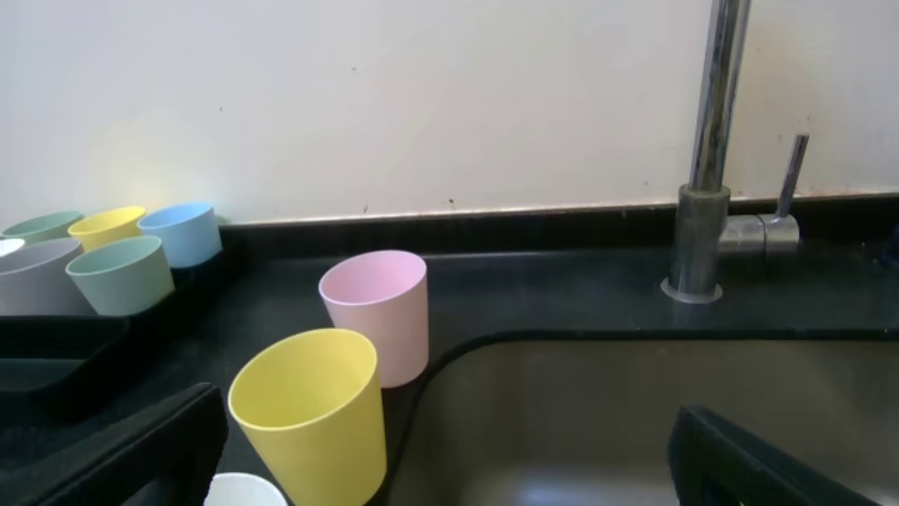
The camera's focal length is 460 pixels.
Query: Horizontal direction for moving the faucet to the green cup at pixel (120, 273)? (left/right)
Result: left
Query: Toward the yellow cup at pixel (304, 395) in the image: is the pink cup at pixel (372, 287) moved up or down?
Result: down
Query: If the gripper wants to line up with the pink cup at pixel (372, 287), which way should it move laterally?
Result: left
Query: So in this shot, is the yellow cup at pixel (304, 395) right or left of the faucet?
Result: left
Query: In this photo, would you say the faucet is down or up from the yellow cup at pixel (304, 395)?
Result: up
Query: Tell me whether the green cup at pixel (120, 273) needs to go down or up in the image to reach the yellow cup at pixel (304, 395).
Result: down
